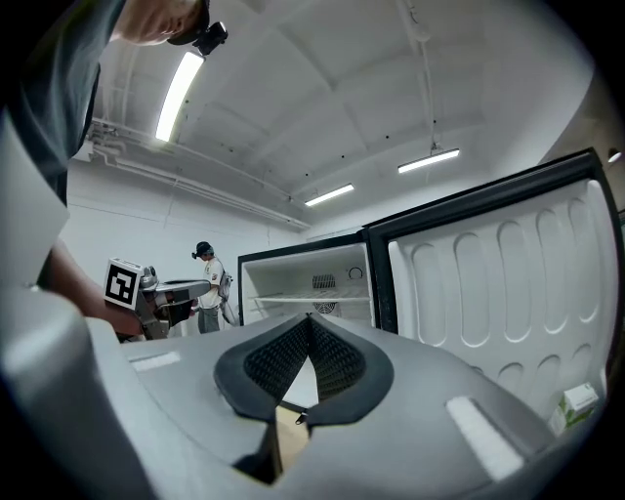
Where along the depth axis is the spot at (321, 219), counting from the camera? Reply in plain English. From where the picture was taken, the spot at (321, 219) is about 4.9 meters away.
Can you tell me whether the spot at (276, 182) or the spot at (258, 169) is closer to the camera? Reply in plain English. Of the spot at (276, 182) and the spot at (258, 169), the lower depth value goes to the spot at (258, 169).
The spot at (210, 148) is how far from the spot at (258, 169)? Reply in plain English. The distance separating the spot at (258, 169) and the spot at (210, 148) is roughly 1.3 meters.
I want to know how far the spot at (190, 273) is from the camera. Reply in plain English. Along the camera's viewing axis, the spot at (190, 273) is 2.4 meters out.
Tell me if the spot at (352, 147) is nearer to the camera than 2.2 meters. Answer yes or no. no
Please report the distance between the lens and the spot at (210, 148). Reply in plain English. Measured from the camera, the spot at (210, 148) is 2.4 meters away.
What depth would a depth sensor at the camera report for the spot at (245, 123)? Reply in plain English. The scene depth at the spot at (245, 123) is 2.1 meters.
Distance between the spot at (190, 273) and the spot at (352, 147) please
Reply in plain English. The estimated distance from the spot at (352, 147) to the spot at (190, 273) is 4.4 meters.
